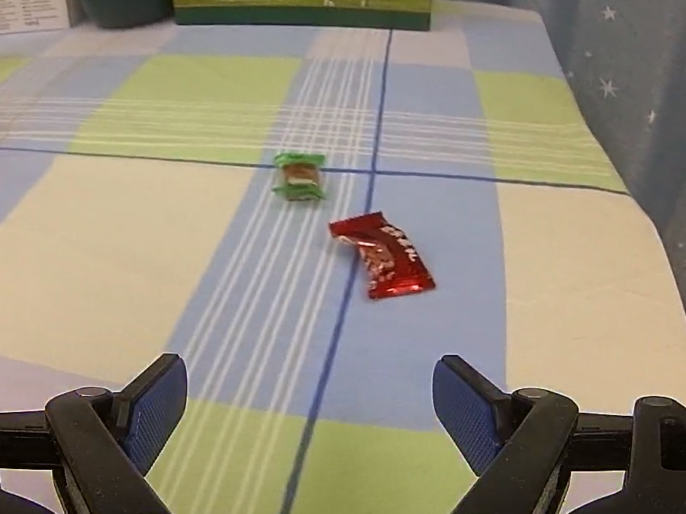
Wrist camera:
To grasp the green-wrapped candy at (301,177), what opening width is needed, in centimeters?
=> I'd put it at 2.6 centimeters.
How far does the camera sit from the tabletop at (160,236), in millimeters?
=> Roughly 303 millimeters.
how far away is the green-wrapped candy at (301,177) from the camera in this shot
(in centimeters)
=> I'd estimate 32.1 centimeters.
